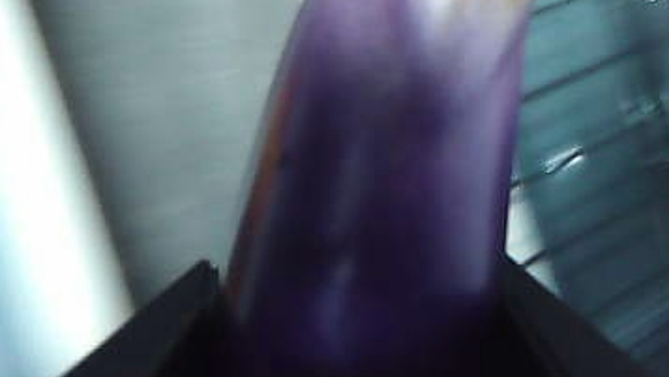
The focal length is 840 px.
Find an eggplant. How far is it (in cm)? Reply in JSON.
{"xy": [360, 282], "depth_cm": 8.6}
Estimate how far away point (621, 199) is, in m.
0.324
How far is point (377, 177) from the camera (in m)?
0.088
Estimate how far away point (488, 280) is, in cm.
9.4
